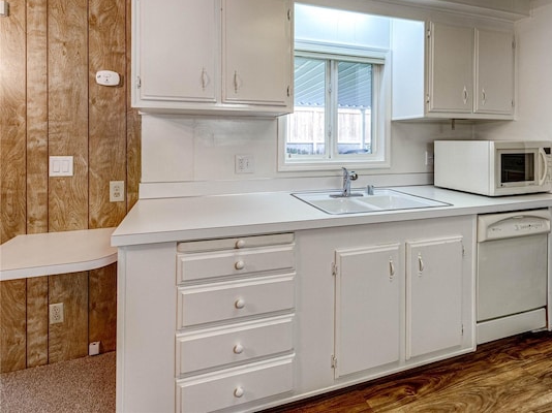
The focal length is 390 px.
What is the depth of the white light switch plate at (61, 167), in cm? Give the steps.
Endpoints: (48, 166), (73, 166)
Actual span: about 13.4 cm
Span in pixels = 73 - 48 = 25 px
Depth = focal length * actual span / span in pixels = 390 * 13.4 / 25 = 209.0 cm
